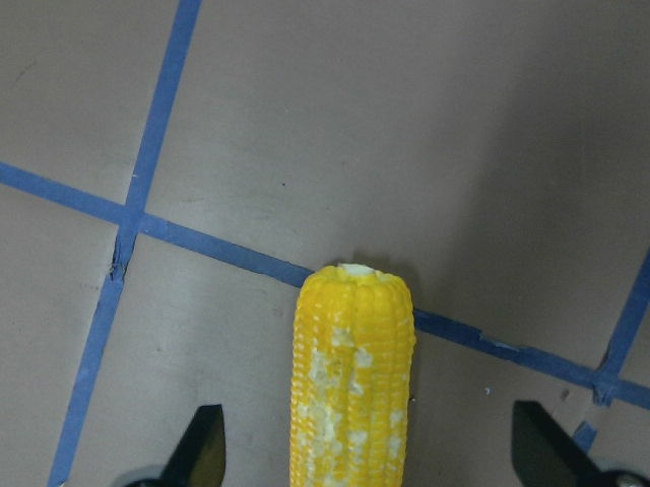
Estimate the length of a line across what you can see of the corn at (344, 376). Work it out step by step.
Physical size ≈ 5.0 cm
Opposite edges: (291, 374), (411, 379)
Apparent size = √((411 - 291)² + (379 - 374)²) = 120 px
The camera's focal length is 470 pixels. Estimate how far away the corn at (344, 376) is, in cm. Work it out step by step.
Distance = focal length · physical size / apparent size = 470 · 5.0 / 120 = 19.6 cm
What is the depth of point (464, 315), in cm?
22.3
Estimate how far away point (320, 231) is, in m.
0.22
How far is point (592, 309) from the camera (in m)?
0.22
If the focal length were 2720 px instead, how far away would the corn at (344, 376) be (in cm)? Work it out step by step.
Distance = focal length · physical size / apparent size = 2720 · 5.0 / 120 = 113.3 cm
